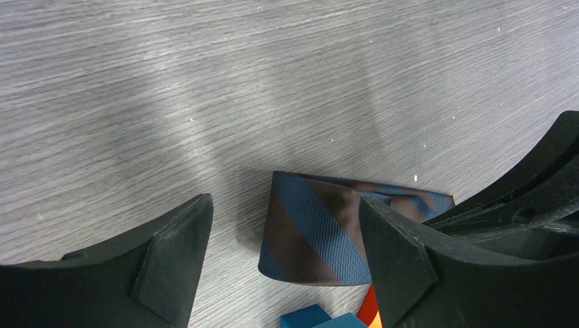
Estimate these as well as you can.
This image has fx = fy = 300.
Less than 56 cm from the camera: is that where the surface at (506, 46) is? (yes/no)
yes
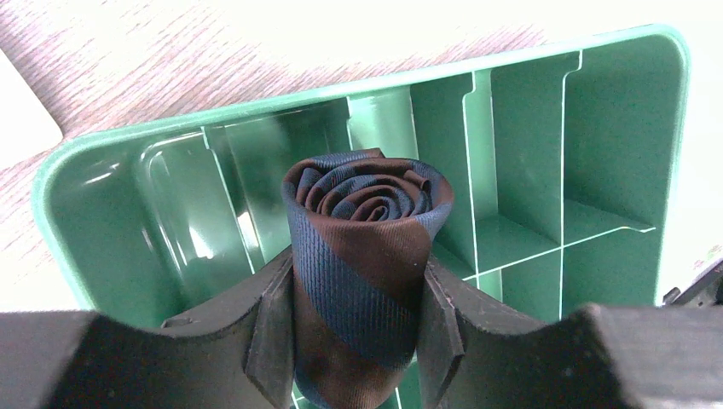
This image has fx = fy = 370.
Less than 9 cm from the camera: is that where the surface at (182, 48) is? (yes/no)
no
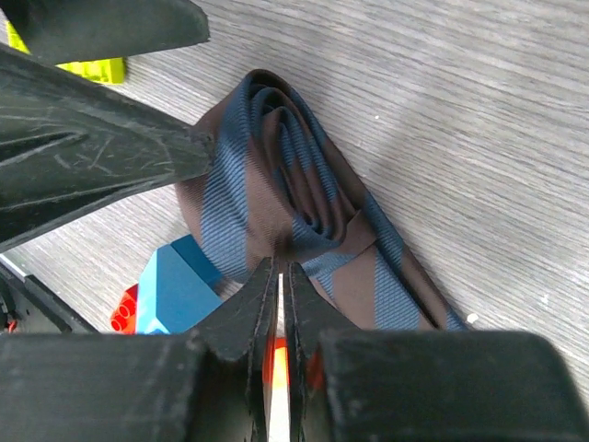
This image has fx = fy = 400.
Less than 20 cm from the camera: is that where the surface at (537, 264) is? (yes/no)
yes
